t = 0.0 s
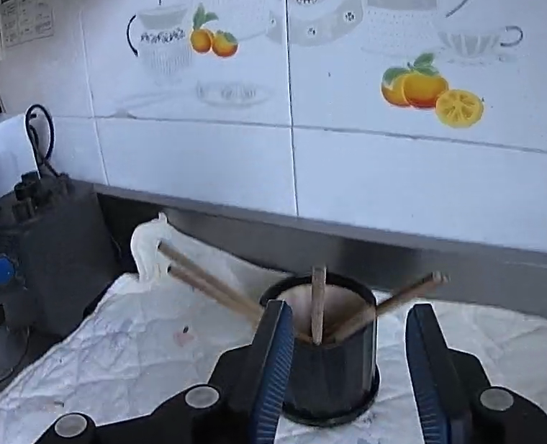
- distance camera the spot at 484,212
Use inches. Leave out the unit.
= 15.9
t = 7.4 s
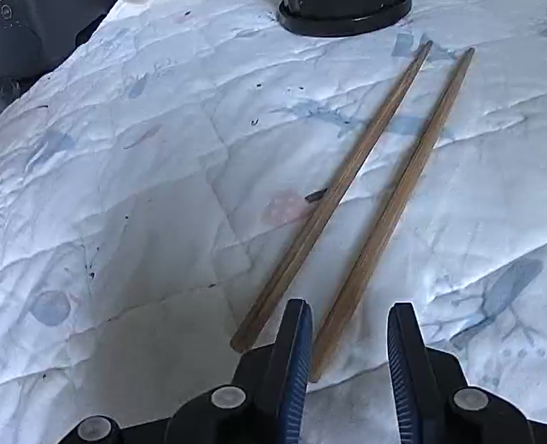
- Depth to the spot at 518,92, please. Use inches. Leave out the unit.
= 8.5
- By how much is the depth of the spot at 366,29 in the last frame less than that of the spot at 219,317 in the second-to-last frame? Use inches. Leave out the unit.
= 8.9
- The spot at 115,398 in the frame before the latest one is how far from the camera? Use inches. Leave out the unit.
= 16.7
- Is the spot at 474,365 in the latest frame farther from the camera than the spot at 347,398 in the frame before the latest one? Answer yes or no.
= no
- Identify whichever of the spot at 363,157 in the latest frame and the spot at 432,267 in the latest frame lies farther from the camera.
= spot at 363,157 in the latest frame
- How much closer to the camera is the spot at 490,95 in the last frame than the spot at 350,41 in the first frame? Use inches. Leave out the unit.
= 6.8
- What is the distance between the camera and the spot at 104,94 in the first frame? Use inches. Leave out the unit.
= 22.8
